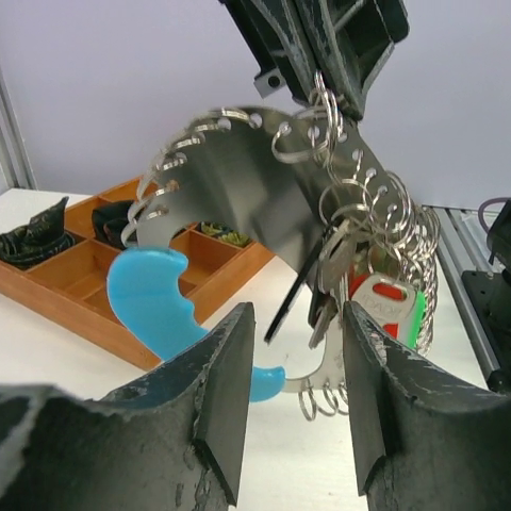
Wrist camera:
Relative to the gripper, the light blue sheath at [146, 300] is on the left.
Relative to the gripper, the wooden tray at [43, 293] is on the left.
